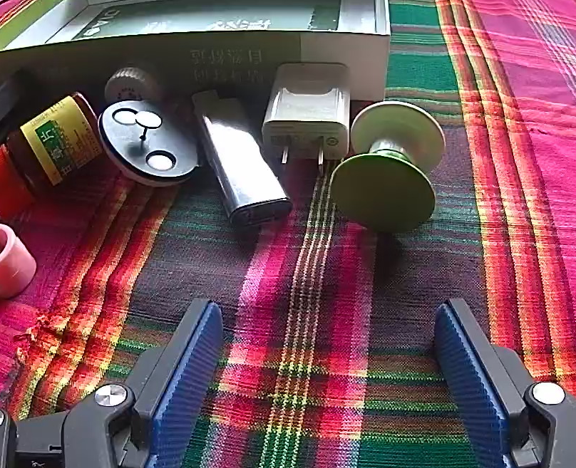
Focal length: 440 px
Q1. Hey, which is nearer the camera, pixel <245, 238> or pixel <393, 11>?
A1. pixel <245, 238>

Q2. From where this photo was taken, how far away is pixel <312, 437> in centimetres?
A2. ~10.6 centimeters

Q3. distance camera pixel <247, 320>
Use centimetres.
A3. ~13.0 centimeters

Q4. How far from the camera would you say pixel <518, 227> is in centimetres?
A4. ~14.2 centimeters

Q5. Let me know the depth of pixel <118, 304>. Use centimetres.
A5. ~13.5 centimeters

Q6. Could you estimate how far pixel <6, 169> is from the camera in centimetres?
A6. ~14.4 centimeters

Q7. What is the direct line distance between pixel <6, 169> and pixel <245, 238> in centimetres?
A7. ~9.9 centimeters

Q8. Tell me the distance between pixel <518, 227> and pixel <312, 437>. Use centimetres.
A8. ~10.0 centimeters

